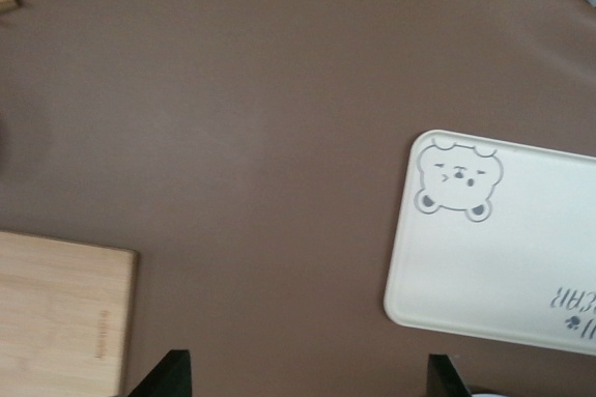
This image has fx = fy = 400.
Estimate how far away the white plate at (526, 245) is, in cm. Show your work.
Real size ~ 26.7 cm
Opposite edges: (516, 341), (549, 150)
Apparent size = sqrt((549 - 516)**2 + (341 - 150)**2) = 194 px
Depth = focal length * real size / apparent size = 400 * 26.7 / 194 = 55.1 cm
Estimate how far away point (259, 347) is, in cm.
55.8
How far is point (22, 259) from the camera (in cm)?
53.2
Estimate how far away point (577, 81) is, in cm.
53.7
